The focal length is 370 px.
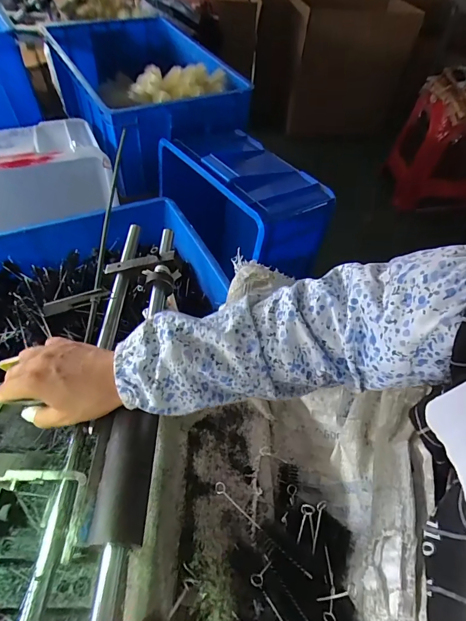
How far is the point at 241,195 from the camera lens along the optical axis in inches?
30.30

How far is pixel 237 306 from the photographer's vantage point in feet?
1.059

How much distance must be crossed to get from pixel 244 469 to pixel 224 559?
0.088m

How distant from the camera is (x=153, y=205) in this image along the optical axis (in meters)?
0.870

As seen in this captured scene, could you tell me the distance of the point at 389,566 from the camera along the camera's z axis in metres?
0.292

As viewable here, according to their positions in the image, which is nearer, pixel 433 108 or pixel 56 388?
pixel 56 388

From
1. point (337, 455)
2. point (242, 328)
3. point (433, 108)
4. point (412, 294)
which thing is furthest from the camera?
point (433, 108)

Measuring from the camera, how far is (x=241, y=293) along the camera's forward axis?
1.846ft

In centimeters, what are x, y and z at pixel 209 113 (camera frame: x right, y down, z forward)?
(-5.7, -46.6, 88.0)

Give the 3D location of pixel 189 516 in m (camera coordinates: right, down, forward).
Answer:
(-0.045, 0.214, 0.386)

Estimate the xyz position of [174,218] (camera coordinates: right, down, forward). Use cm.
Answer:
(-13.4, -21.3, 85.7)

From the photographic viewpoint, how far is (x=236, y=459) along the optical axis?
0.428 meters

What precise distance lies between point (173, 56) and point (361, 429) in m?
1.174

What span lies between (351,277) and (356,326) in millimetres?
41

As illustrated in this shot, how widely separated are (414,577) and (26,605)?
10.85 inches

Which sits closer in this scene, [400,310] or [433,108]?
[400,310]

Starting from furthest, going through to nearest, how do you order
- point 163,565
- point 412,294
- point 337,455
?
point 337,455 > point 163,565 > point 412,294

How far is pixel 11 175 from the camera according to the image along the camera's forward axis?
2.677 feet

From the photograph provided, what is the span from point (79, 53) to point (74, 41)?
3.3 centimetres

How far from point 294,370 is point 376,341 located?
0.229 ft

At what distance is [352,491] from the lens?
16.67 inches

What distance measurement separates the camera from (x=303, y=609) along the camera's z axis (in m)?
0.305

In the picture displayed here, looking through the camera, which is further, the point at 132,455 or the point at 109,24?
the point at 109,24
